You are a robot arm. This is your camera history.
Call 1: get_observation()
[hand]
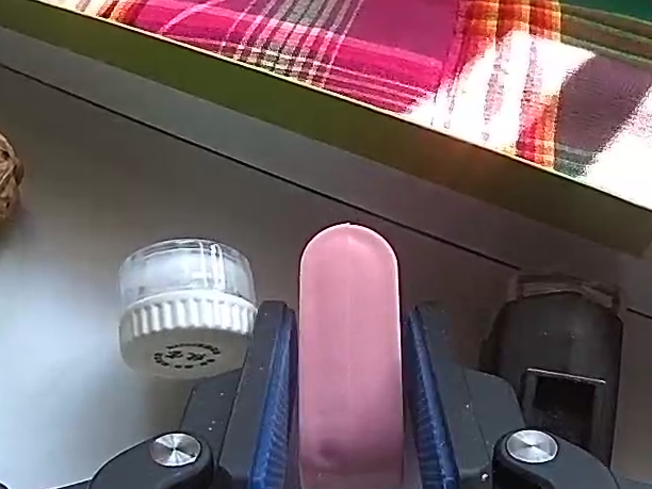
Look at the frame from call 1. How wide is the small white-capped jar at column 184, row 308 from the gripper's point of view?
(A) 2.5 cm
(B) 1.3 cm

A

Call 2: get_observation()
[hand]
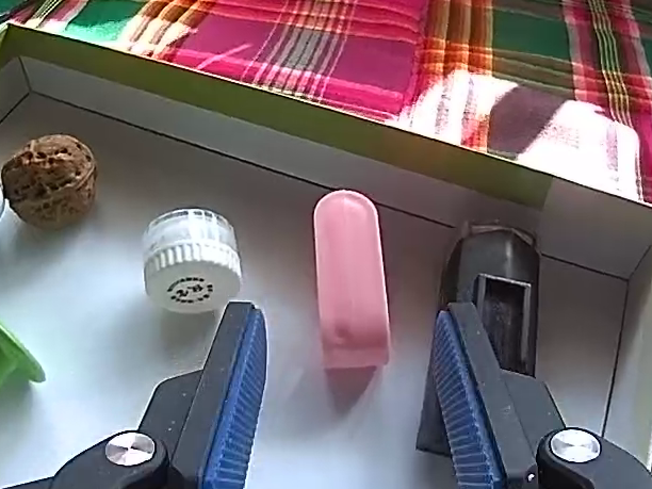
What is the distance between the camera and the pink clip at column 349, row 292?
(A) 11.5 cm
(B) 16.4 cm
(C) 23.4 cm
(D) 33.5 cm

B

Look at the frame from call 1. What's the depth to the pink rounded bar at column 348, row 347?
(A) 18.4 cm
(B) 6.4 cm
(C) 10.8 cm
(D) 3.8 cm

C

